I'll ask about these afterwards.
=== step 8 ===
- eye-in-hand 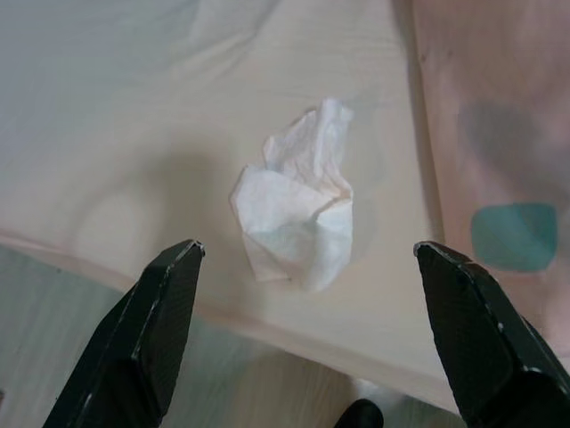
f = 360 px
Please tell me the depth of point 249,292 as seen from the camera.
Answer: 258 millimetres
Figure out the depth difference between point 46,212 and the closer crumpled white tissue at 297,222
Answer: 42 millimetres
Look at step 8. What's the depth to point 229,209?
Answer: 275 millimetres
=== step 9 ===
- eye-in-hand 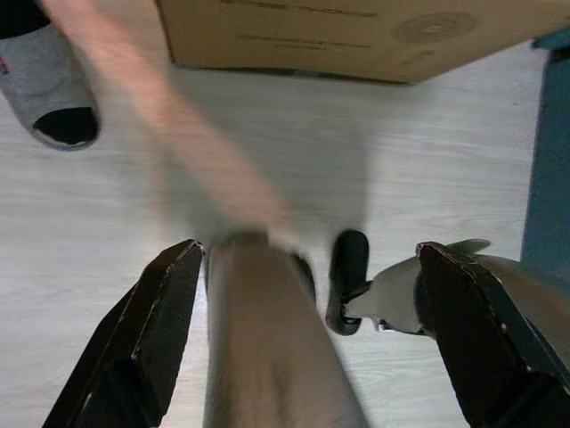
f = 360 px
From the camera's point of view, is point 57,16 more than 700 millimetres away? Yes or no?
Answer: No
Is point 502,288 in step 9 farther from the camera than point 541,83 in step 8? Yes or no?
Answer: No
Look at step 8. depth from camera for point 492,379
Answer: 70 millimetres
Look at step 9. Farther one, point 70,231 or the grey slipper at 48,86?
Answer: Point 70,231
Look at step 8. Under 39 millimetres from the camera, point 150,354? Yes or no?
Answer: No
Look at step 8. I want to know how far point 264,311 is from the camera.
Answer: 255 millimetres
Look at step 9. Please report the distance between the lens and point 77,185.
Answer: 554 millimetres
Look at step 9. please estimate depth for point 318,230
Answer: 613 millimetres
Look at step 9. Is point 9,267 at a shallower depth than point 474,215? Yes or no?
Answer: Yes
